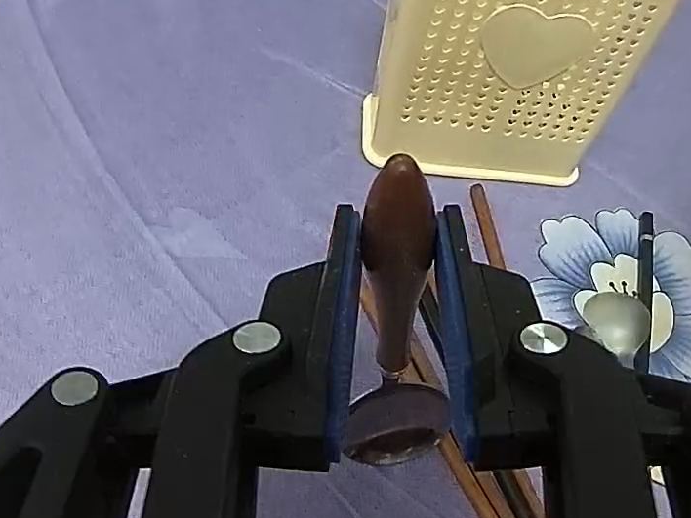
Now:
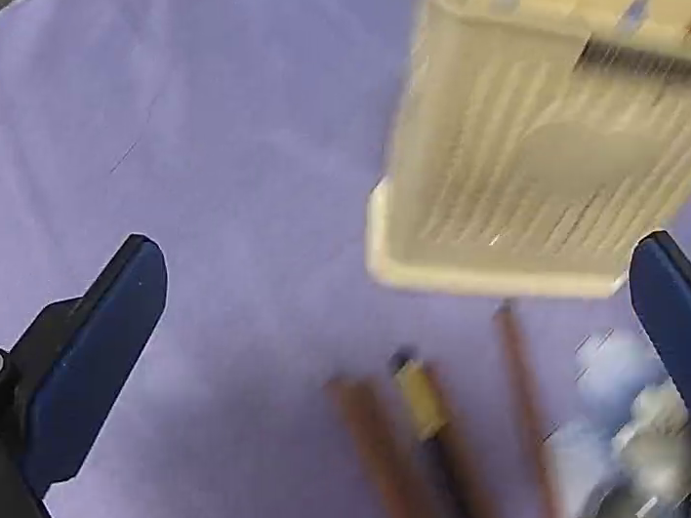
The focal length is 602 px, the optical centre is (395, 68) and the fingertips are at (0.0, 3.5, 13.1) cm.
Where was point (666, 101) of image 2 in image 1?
out of view
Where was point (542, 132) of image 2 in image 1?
[498, 19]
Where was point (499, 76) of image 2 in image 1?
out of view
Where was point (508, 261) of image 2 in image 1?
[478, 151]
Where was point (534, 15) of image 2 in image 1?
out of view
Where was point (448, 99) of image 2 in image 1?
out of view
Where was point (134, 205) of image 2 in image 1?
[161, 109]
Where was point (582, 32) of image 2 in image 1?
out of view
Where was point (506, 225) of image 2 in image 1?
[474, 108]
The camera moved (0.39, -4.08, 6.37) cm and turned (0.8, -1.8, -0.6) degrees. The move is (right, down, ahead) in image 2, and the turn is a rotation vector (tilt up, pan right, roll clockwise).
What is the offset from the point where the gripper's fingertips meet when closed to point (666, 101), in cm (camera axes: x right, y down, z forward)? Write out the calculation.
Same point in image 1: out of view, so can't triangulate
Depth ≈ 19.8 cm
Right of the camera ≈ 9.6 cm
Down from the camera ≈ 1.2 cm
From the fingertips = (right, down, depth) - fingertips = (9.6, 1.2, 19.8) - (0.0, 3.5, 13.1) = (9.6, -2.3, 6.7) cm
Between the fingers? no
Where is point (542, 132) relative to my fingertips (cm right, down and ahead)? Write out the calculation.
Same point in image 1: (498, 19)
Lens distortion: small
Corrected for the turn = (498, 19) rotated by (-0.8, 1.8, 0.6) degrees = (518, 28)
Parallax in y = 28 - 132 = -104 px
Pixels from centre = 28 - 68 = -40 px
Depth = (focal length · move down - pixels from centre · move ahead) / parallax = (602 · (-4.08) - (-40) · 6.37) / (-104) = (-2456.16 - (-254.8)) / (-104) = -2201.36 / (-104) = 21.2 cm
Right of the camera = (x - centre x) · depth / focal length = (542 - 395) · 21.2 / 602 = 5.2 cm
Down from the camera = (y - centre y) · depth / focal length = (132 - 68) · 21.2 / 602 = 2.3 cm
From the fingertips = (right, down, depth) - fingertips = (5.2, 2.3, 21.2) - (0.0, 3.5, 13.1) = (5.2, -1.2, 8.1) cm
Between the fingers? no
